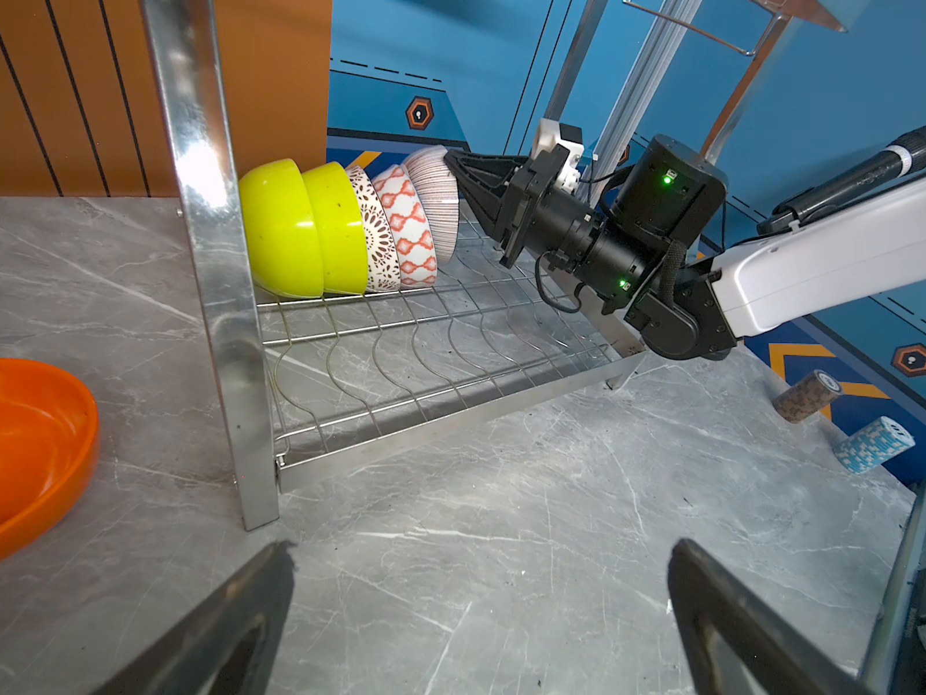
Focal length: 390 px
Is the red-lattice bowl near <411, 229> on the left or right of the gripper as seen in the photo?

Left

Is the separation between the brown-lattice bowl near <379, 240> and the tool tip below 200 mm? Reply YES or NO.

NO

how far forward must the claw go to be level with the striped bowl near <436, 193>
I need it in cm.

Around 32.6 cm

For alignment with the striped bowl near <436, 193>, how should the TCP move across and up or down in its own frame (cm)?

4.5 cm left, 3.8 cm up

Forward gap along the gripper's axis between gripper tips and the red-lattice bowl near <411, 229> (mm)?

Around 292 mm

